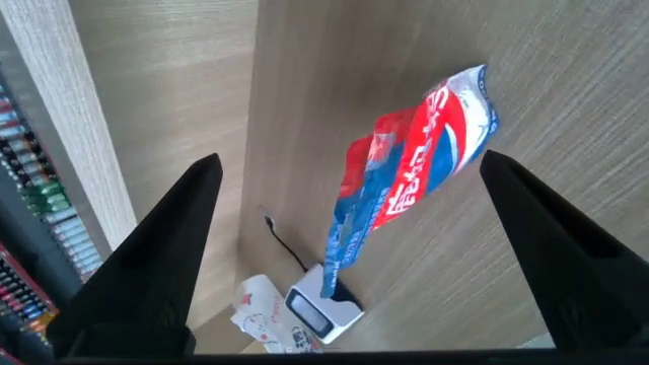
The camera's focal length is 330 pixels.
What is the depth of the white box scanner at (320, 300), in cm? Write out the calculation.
Actual span ~ 10.0 cm
Endpoints: (300, 281), (347, 327)
Span in pixels = sqrt((347 - 300)**2 + (327 - 281)**2) = 66 px
Distance from the camera = focal length * actual span / span in pixels = 330 * 10.0 / 66 = 50.0 cm
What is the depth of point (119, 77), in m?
0.325
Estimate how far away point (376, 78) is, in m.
0.333
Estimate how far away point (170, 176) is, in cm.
47.4
